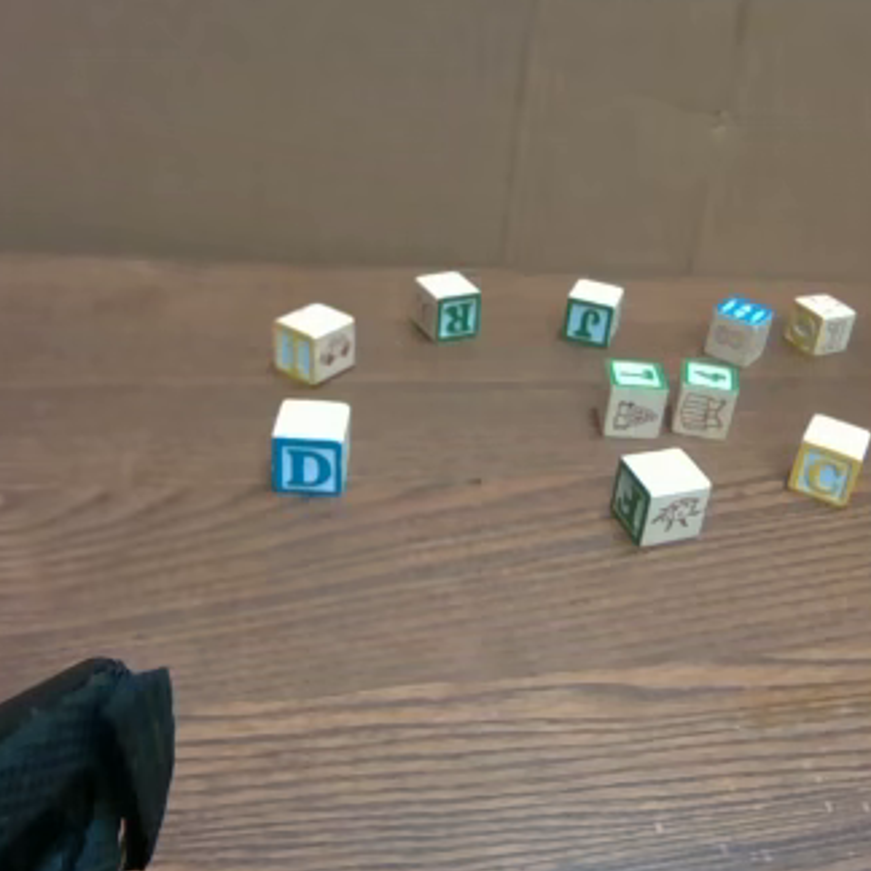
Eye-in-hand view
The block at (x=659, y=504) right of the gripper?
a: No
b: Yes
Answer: b
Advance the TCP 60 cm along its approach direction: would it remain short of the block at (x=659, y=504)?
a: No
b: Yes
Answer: a
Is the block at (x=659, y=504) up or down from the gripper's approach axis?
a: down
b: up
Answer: a
